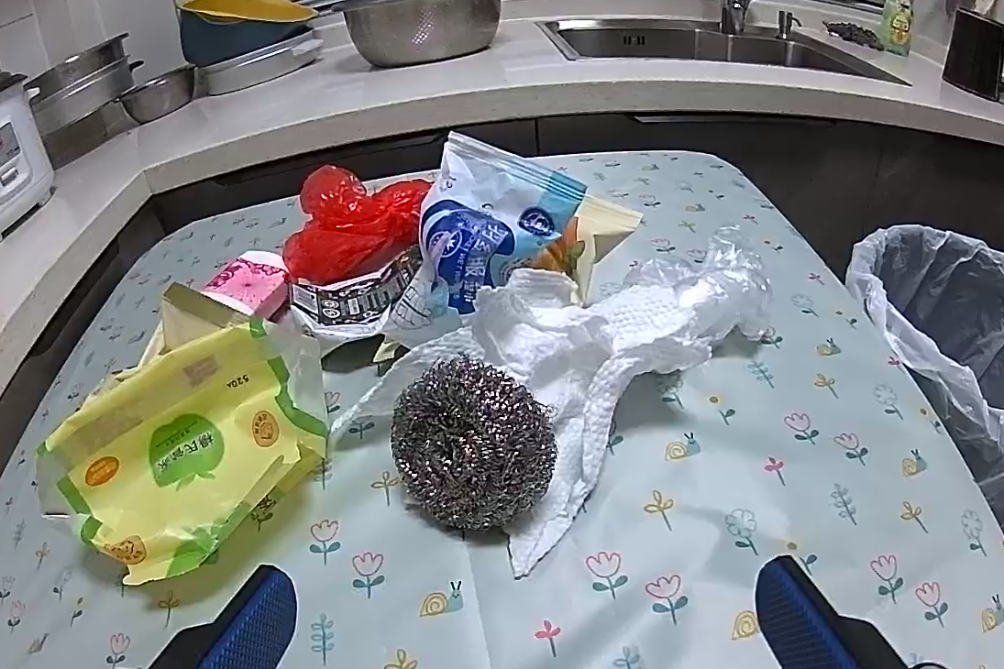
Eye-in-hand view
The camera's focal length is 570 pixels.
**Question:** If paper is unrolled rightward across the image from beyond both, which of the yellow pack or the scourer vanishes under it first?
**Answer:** the yellow pack

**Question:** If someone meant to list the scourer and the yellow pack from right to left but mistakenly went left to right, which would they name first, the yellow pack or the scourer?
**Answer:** the yellow pack

